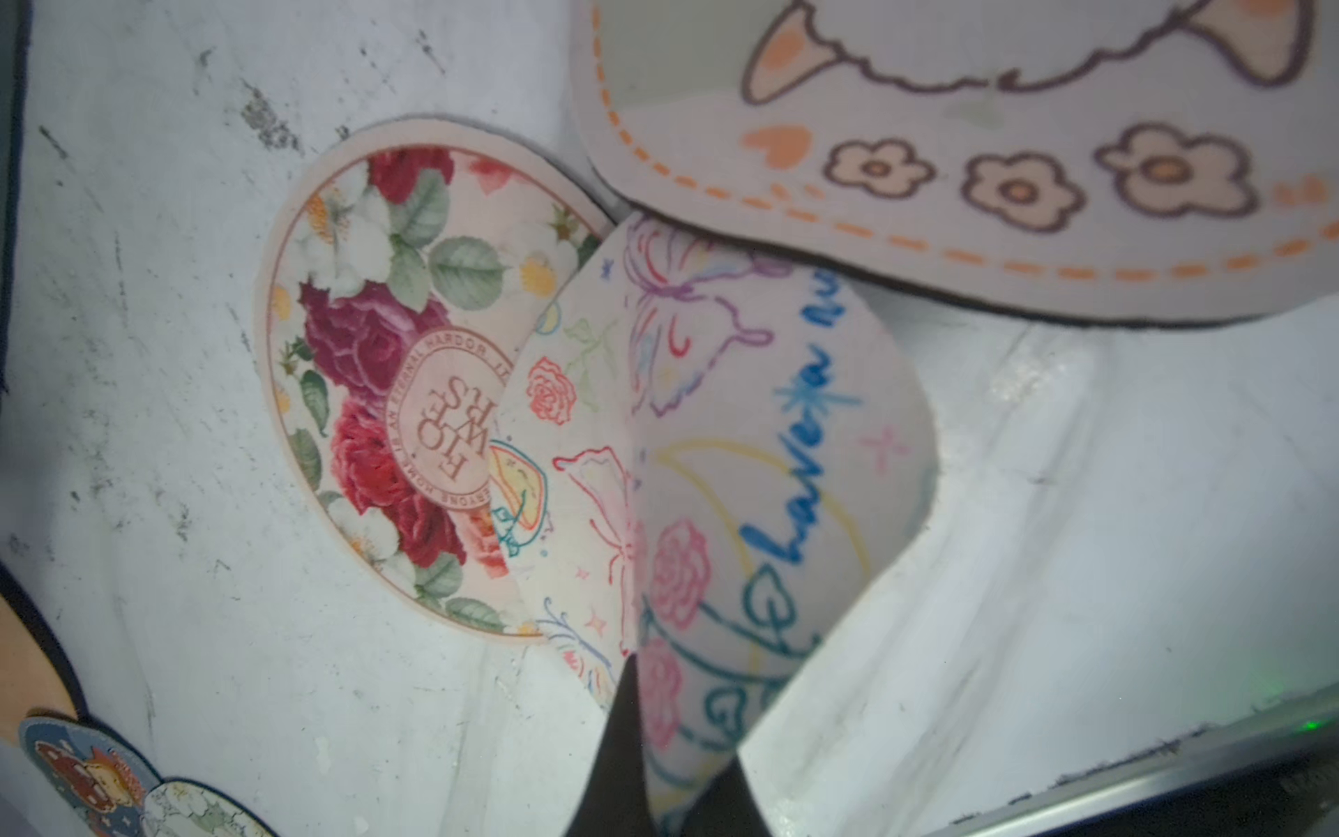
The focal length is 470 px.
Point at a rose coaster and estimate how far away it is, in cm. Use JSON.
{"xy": [429, 239], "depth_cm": 15.3}
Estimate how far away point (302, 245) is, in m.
0.168
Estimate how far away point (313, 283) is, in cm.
17.2
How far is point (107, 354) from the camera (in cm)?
21.9
